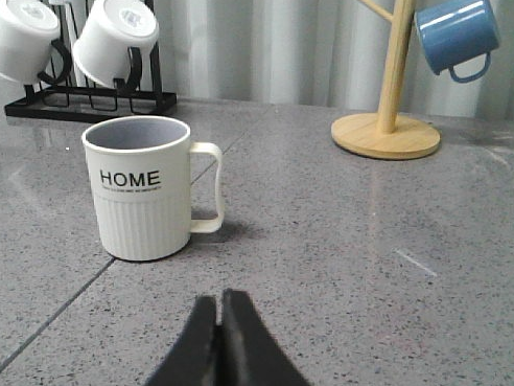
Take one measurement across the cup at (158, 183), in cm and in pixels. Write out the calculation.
Real size ≈ 11.6 cm
Endpoints: (146, 116), (172, 254)
Size in pixels = √((172 - 146)² + (254 - 116)²) = 140 px
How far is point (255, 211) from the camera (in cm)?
48.0
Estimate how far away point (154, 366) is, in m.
0.31
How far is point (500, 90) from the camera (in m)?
0.72
